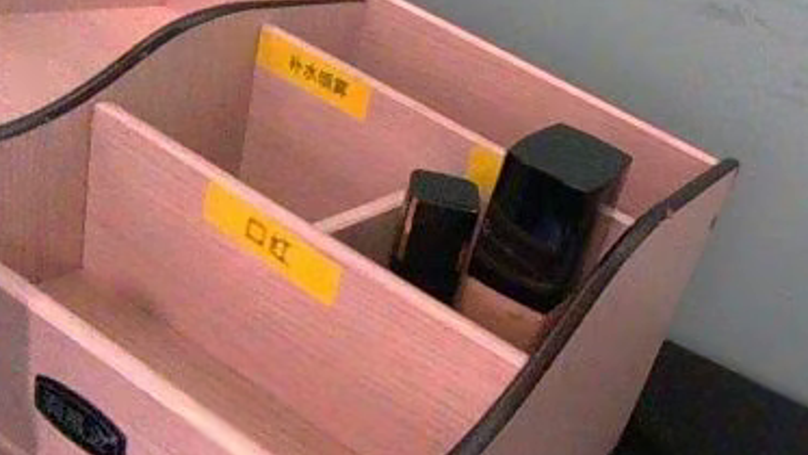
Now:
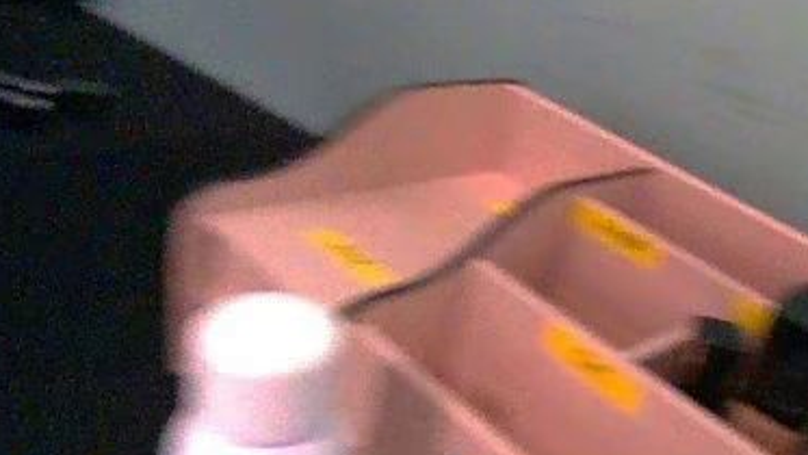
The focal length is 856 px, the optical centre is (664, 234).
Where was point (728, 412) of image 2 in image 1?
[456, 292]
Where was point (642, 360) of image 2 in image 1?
[343, 232]
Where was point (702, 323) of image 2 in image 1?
[420, 180]
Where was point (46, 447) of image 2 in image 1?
out of view
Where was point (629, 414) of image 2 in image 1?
[322, 302]
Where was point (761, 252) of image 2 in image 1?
[506, 100]
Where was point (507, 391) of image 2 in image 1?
[160, 281]
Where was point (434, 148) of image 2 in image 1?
out of view
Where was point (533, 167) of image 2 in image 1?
out of view
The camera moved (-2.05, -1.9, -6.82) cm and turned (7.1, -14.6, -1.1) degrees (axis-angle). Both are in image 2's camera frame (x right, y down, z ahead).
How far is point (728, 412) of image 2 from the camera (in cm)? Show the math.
In image 1: (456, 292)
Lens distortion: small
Without the rotation = (456, 292) rotated by (-7.1, 14.6, 1.1) degrees = (675, 395)
Disparity in x = 675 - 728 = -53 px
Pixels from centre = 675 - 664 = 11 px
Depth = (focal length · move right - pixels from centre · move ahead) / disparity = (856 · (-2.05) - 11 · (-6.82)) / (-53) = (-1754.8 - (-75.02)) / (-53) = -1679.78 / (-53) = 31.7 cm
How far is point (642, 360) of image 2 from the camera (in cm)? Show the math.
In image 1: (343, 232)
Lens distortion: small
Without the rotation = (343, 232) rotated by (-7.1, 14.6, 1.1) degrees = (573, 332)
Disparity in x = 573 - 642 = -69 px
Pixels from centre = 573 - 664 = -91 px
Depth = (focal length · move right - pixels from centre · move ahead) / disparity = (856 · (-2.05) - (-91) · (-6.82)) / (-69) = (-1754.8 - 620.62) / (-69) = -2375.42 / (-69) = 34.4 cm
